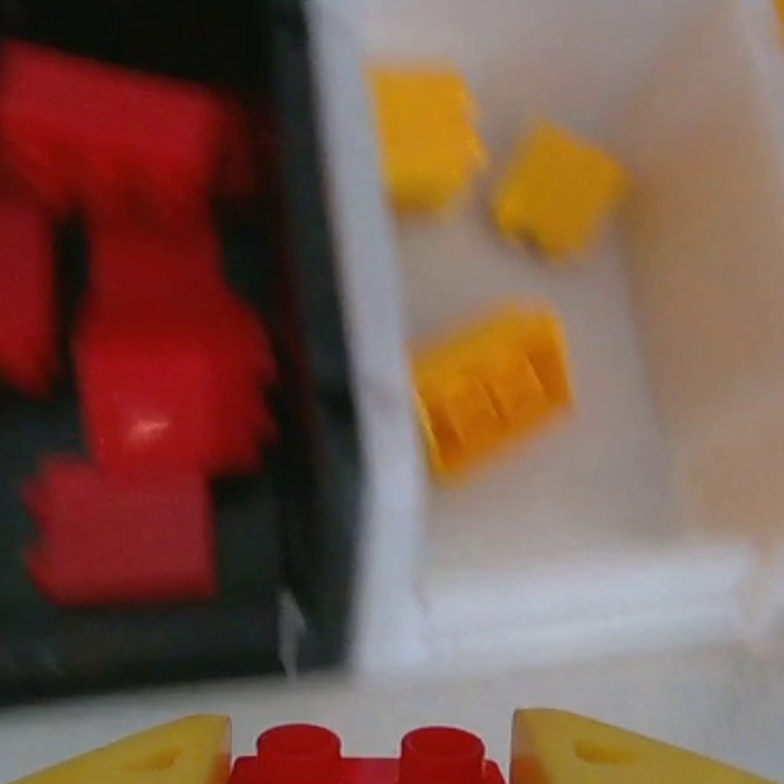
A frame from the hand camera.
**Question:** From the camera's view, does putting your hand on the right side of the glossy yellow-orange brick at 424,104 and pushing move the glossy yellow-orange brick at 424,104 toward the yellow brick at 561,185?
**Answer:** no

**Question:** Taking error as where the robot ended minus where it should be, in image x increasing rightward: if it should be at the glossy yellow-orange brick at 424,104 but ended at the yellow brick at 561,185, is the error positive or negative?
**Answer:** positive

